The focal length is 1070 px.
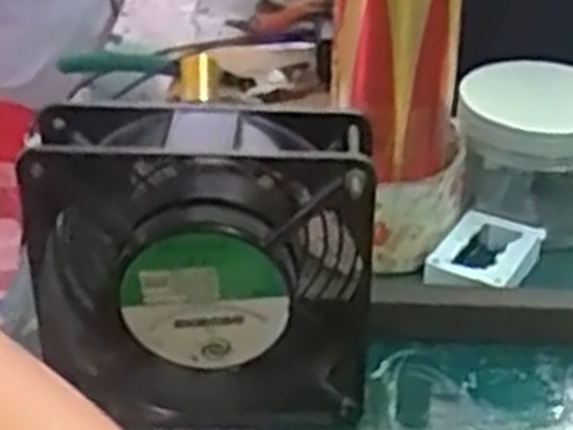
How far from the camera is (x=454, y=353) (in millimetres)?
456

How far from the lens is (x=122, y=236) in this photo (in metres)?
0.385

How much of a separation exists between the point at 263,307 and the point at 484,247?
0.160m

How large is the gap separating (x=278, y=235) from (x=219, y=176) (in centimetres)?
3.7

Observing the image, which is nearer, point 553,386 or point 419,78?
point 553,386

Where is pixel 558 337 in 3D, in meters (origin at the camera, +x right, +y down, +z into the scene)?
(0.118, 0.053, 0.455)

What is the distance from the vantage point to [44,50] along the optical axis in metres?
1.219

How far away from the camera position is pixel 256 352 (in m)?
0.403

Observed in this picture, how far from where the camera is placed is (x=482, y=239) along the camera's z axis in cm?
51.0

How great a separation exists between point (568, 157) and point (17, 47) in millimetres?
859

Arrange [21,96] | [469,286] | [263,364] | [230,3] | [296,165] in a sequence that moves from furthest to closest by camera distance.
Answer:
1. [21,96]
2. [230,3]
3. [469,286]
4. [263,364]
5. [296,165]

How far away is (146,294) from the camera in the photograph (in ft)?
1.280

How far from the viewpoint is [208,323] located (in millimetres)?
394

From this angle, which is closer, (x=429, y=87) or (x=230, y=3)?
(x=429, y=87)

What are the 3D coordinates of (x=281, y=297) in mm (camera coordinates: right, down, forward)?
(-2, 30, 387)

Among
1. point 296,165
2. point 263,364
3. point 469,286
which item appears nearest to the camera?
point 296,165

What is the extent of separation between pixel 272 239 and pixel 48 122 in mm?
89

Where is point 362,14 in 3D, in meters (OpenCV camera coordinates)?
(0.033, -0.088, 0.468)

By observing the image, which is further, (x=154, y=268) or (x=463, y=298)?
(x=463, y=298)

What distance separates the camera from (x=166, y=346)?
0.404 metres

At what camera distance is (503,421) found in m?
0.425

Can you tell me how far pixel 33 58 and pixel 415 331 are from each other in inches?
33.96

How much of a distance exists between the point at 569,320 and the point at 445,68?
0.131m
